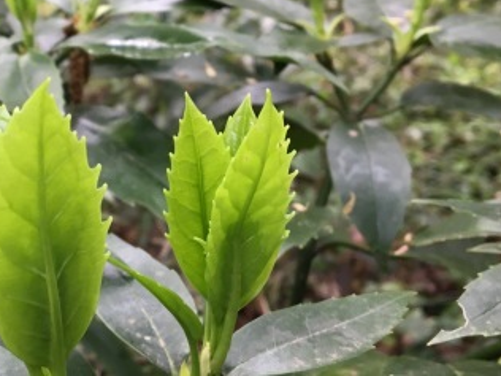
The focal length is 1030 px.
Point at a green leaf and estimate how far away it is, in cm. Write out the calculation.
Position in the image: (248, 218)
Endpoints: (216, 348), (270, 97)
Apparent size = √((270 − 216)² + (348 − 97)²) = 257 px
Physical size ≈ 9.0 cm
Distance = focal length × physical size / apparent size = 1030 × 9.0 / 257 = 36.1 cm
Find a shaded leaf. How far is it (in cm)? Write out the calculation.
Position in the image: (370, 178)
Endpoints: (352, 124), (390, 243)
Apparent size = √((390 − 352)² + (243 − 124)²) = 125 px
Physical size ≈ 6.7 cm
Distance = focal length × physical size / apparent size = 1030 × 6.7 / 125 = 55.2 cm
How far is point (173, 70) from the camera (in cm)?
63.4
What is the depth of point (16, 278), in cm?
34.0
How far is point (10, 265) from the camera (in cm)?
33.8
